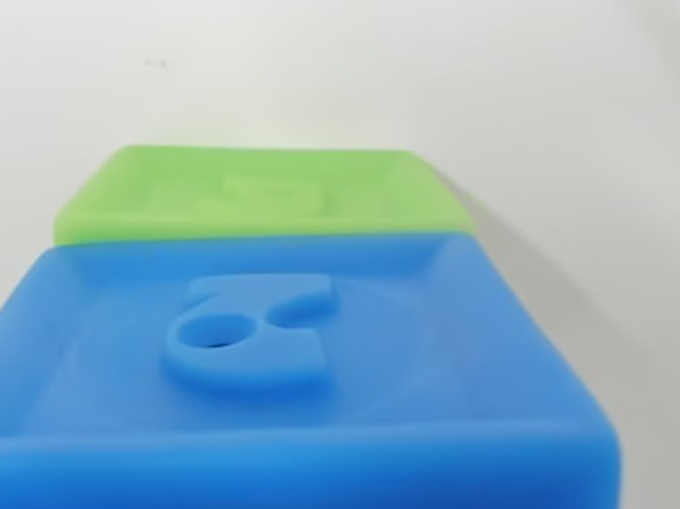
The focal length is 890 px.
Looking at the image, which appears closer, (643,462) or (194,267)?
(194,267)

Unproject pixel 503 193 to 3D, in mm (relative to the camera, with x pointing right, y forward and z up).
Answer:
(29, 164, 11)

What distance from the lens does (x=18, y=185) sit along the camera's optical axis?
0.16 m

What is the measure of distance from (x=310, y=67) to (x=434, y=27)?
0.02 m

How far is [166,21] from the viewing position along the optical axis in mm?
151

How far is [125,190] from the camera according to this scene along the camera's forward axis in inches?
5.08

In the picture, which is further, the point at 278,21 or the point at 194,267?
the point at 278,21

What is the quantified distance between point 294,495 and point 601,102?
112mm

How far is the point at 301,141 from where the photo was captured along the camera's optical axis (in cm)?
15.8

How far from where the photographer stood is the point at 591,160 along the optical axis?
0.16 meters

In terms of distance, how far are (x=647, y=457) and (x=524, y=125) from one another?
7.2cm

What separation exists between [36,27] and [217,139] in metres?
0.04

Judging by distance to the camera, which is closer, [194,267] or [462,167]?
[194,267]

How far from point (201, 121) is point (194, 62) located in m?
0.01

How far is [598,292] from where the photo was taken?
6.70 inches

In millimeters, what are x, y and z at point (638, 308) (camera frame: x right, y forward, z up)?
(56, 172, -10)

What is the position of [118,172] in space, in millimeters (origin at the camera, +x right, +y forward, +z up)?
(-35, 138, 13)

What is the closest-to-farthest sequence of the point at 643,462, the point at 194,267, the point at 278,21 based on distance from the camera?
the point at 194,267, the point at 278,21, the point at 643,462

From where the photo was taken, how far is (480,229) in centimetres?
16.5

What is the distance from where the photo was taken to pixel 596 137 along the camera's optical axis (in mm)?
162

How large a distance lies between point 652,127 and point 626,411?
55 mm

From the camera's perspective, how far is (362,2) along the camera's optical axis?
0.15 metres

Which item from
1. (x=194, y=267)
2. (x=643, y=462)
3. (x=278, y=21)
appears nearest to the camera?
(x=194, y=267)
